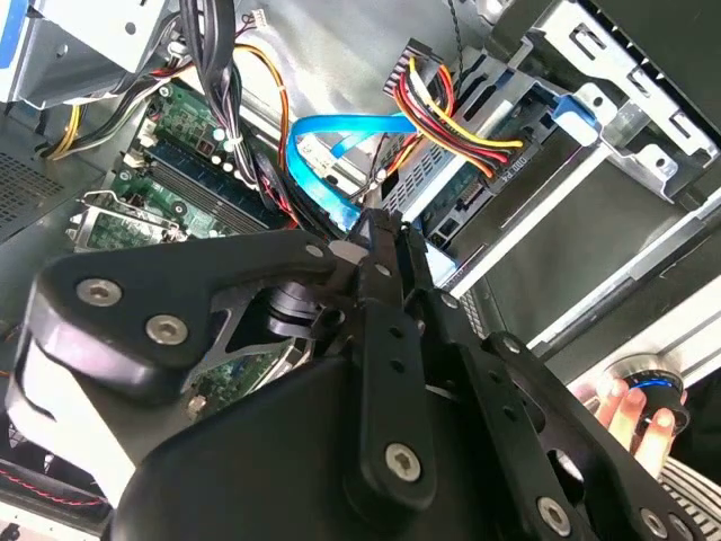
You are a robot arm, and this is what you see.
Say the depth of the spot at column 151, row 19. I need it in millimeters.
About 144 millimetres
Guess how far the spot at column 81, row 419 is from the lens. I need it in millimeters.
About 65 millimetres
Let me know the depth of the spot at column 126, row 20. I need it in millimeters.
About 144 millimetres
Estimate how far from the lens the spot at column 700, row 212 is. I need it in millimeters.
About 164 millimetres
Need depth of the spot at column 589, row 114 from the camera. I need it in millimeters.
About 160 millimetres
